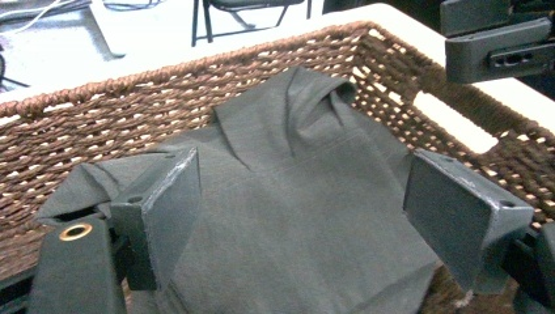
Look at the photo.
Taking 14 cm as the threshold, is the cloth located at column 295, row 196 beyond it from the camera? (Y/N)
Y

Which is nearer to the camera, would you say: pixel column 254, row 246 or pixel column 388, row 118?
Pixel column 254, row 246

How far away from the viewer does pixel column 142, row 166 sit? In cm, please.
18.9 cm

